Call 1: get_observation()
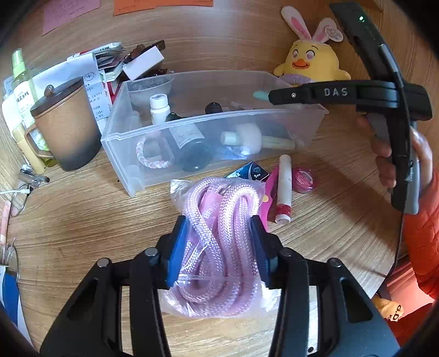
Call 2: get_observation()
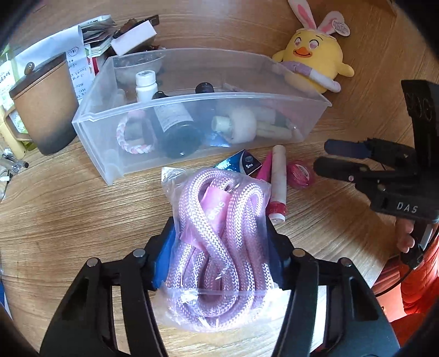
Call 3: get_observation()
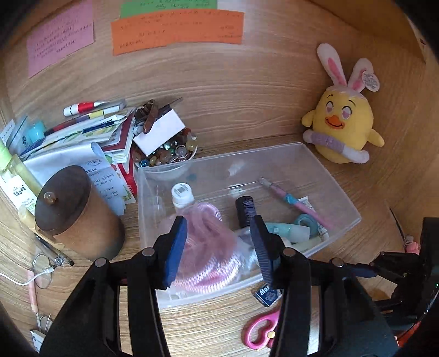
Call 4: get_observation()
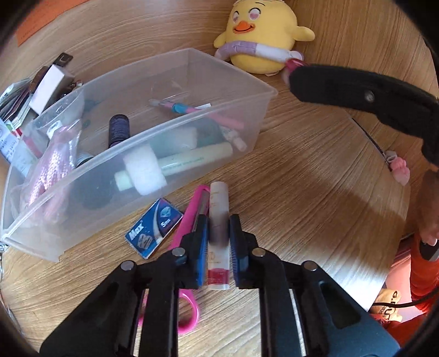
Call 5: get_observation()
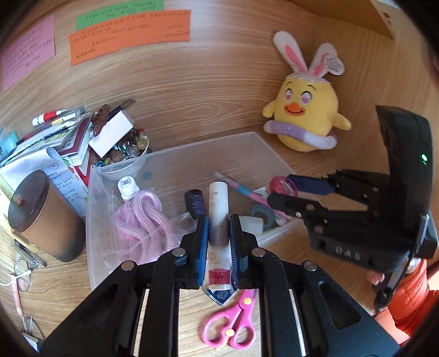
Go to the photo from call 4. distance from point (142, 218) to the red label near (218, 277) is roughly 7.6 cm
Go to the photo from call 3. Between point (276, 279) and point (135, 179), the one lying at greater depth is point (135, 179).
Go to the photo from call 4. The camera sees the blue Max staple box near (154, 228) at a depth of 12.2 cm.
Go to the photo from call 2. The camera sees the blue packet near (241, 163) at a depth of 16.8 cm.
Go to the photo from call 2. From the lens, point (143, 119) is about 10.2 cm away.
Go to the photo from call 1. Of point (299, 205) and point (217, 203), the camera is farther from point (299, 205).
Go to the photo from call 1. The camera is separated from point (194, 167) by 17.6 cm.
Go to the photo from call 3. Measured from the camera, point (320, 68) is 27.9 cm away.
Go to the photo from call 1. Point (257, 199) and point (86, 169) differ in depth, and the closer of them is point (257, 199).
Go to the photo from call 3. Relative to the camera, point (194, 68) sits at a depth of 23.2 cm.
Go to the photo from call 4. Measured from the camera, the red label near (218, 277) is 10.1 cm away.
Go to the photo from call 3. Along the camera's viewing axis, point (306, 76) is 29.2 cm out.
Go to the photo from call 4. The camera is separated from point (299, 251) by 12.0 cm.
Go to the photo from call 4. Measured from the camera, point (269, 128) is 19.9 cm away.
